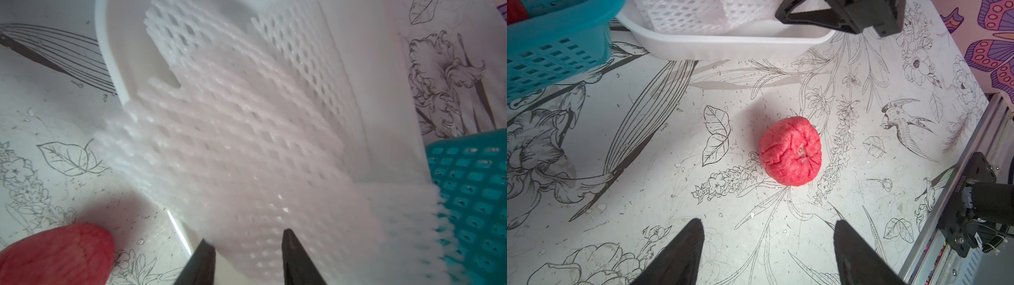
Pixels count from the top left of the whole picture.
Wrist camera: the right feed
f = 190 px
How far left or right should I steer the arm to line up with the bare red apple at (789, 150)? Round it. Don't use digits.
Two centimetres to the right.
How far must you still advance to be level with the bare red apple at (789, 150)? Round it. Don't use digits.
Nine centimetres.
